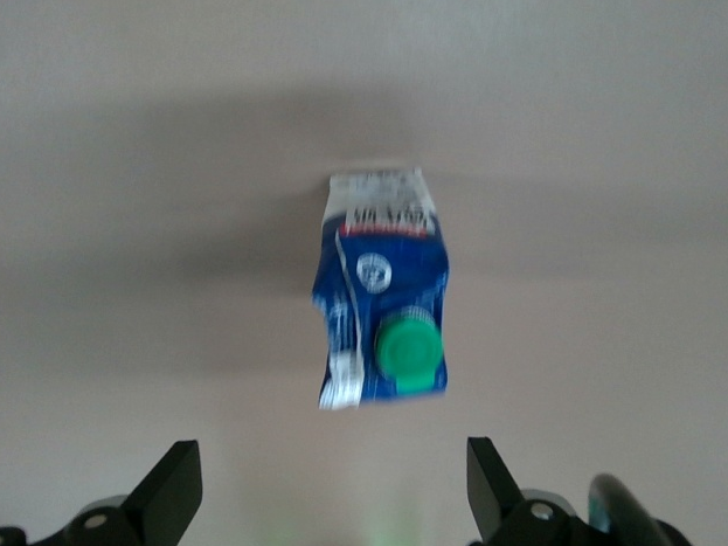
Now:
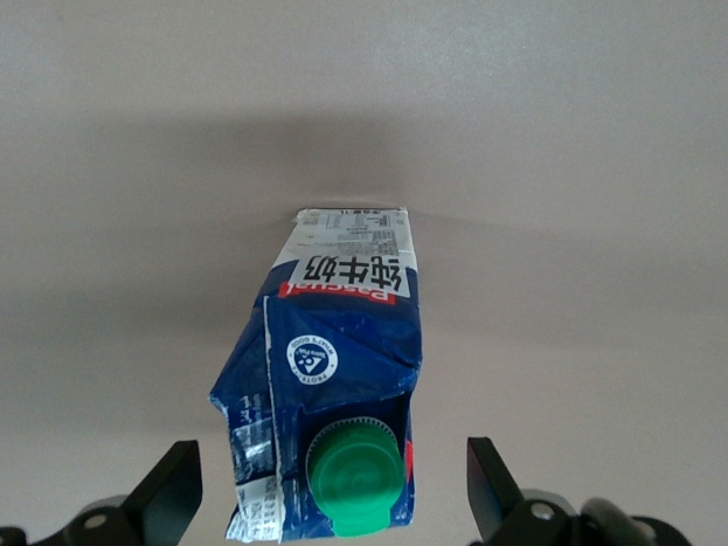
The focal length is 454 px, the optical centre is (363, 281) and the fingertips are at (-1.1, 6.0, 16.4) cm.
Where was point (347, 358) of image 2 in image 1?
[397, 269]
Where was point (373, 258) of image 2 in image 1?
[403, 206]
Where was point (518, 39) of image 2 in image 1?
[506, 20]
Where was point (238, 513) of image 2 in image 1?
[330, 379]
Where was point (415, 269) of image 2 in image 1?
[435, 213]
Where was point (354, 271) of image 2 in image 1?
[391, 215]
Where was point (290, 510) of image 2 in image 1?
[366, 375]
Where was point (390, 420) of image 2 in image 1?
[431, 310]
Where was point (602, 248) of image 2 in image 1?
[587, 192]
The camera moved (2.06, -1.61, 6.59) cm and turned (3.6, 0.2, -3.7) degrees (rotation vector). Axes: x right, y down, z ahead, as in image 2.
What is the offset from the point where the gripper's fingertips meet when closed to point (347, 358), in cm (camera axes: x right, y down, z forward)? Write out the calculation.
In image 1: (397, 269)
Lens distortion: small
Without the rotation = (397, 269) rotated by (-3.6, -0.2, 3.7) degrees = (395, 300)
Disparity in y = 300 − 358 = -58 px
Pixels from centre = 300 − 281 = 19 px
Depth = (focal length × move down − pixels from centre × move ahead) / disparity = (454 × (-1.61) − 19 × 6.59) / (-58) = (-730.94 − 125.21) / (-58) = -856.15 / (-58) = 14.8 cm
Right of the camera = (x − centre x) × depth / focal length = (347 − 363) × 14.8 / 454 = -0.5 cm
Down from the camera = (y − centre y) × depth / focal length = (358 − 281) × 14.8 / 454 = 2.5 cm
From the fingertips = (right, down, depth) − fingertips = (-0.5, 2.5, 14.8) − (-1.1, 6.0, 16.4) = (0.6, -3.5, -1.6) cm
If I closed now, would that point be between the fingertips? no
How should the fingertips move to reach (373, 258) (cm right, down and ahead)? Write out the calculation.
In image 1: (403, 206)
Lens distortion: small
Without the rotation = (403, 206) rotated by (-3.6, -0.2, 3.7) degrees = (405, 238)
Disparity in x = 405 − 373 = 32 px
Pixels from centre = 405 − 363 = 42 px
Depth = (focal length × move right − pixels from centre × move ahead) / disparity = (454 × 2.06 − 42 × 6.59) / 32 = (935.24 − 276.78) / 32 = 658.46 / 32 = 20.6 cm
Right of the camera = (x − centre x) × depth / focal length = (373 − 363) × 20.6 / 454 = 0.5 cm
Down from the camera = (y − centre y) × depth / focal length = (258 − 281) × 20.6 / 454 = -1.0 cm
From the fingertips = (right, down, depth) − fingertips = (0.5, -1.0, 20.6) − (-1.1, 6.0, 16.4) = (1.6, -7.0, 4.2) cm
If I closed now, would that point be between the fingertips? no
